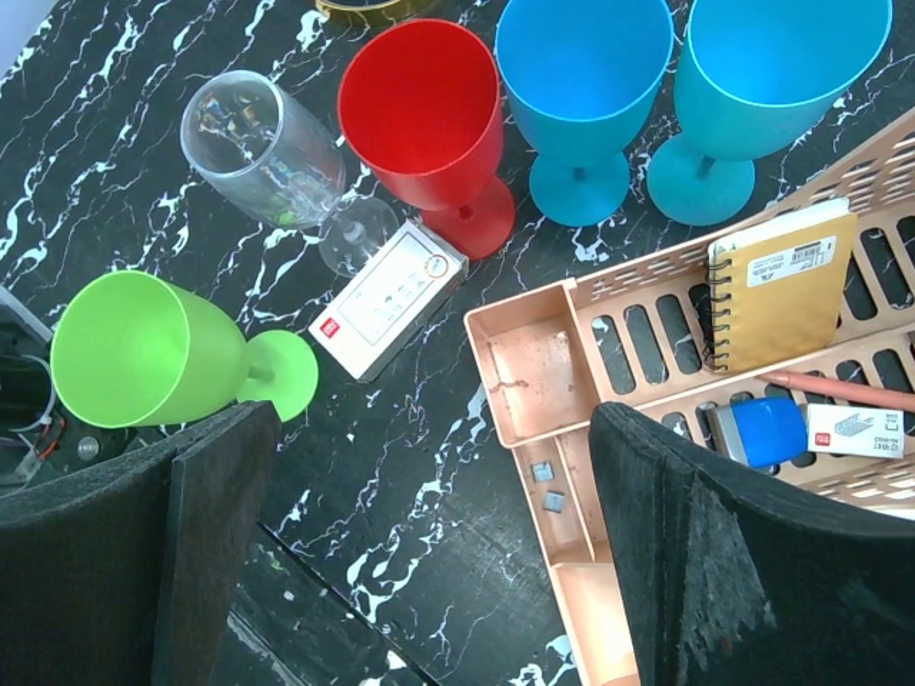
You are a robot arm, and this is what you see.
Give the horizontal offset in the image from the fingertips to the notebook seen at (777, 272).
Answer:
Something like 19.7 cm right.
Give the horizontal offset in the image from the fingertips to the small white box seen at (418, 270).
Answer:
Something like 1.7 cm left.
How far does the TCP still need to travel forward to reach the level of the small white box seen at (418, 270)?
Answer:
Approximately 21.7 cm.
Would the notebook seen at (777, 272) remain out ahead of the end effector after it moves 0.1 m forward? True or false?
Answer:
true
